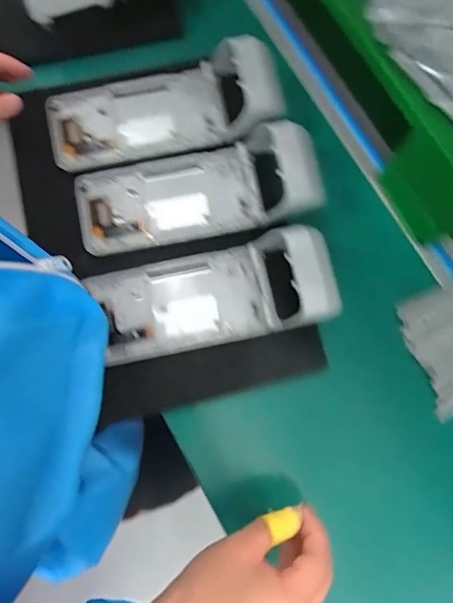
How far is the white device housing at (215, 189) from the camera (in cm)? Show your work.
Edges: (80, 228), (317, 161)
Real size ≈ 22.8 cm
Size in pixels = √((317 - 80)² + (228 - 161)²) = 246 px
Focal length ≈ 410 px
Depth = focal length · real size / size in pixels = 410 · 22.8 / 246 = 38.0 cm
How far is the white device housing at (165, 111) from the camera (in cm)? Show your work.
Edges: (52, 148), (277, 73)
Real size ≈ 22.4 cm
Size in pixels = √((277 - 52)² + (148 - 73)²) = 237 px
Depth = focal length · real size / size in pixels = 410 · 22.4 / 237 = 38.8 cm
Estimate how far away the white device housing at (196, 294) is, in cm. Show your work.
Edges: (109, 322), (330, 263)
Real size ≈ 20.6 cm
Size in pixels = √((330 - 109)² + (322 - 263)²) = 229 px
Depth = focal length · real size / size in pixels = 410 · 20.6 / 229 = 36.9 cm
